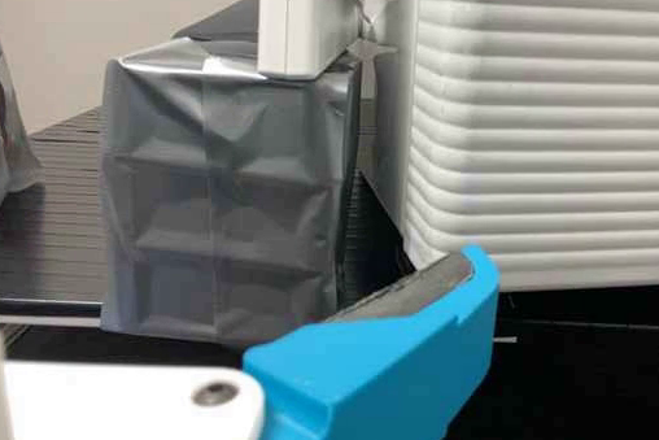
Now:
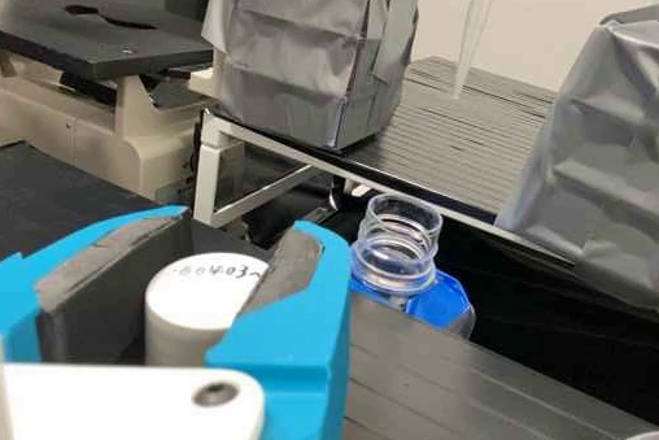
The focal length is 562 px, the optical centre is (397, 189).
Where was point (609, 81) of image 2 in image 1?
[149, 124]
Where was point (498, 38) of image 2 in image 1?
hidden
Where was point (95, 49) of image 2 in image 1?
out of view
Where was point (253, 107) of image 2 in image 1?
out of view
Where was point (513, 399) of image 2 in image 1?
out of view
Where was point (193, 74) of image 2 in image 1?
out of view
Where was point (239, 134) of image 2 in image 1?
out of view
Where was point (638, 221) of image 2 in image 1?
[258, 276]
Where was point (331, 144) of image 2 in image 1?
out of view
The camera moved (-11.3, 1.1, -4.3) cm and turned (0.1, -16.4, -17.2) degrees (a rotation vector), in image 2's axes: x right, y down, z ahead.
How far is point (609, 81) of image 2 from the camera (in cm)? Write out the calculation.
In image 1: (149, 124)
Lens distortion: small
Without the rotation = (149, 124) rotated by (-0.1, 16.4, 17.2) degrees = (349, 87)
Parallax in x = 349 - 609 = -260 px
Pixels from centre = 349 - 397 = -48 px
Depth = (focal length * move right - pixels from centre * move ahead) / parallax = (562 * (-11.3) - (-48) * (-4.3)) / (-260) = (-6350.6 - 206.4) / (-260) = -6557 / (-260) = 25.2 cm
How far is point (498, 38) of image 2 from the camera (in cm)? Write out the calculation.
In image 1: hidden, so can't triangulate
Estimated depth ≈ 83.0 cm
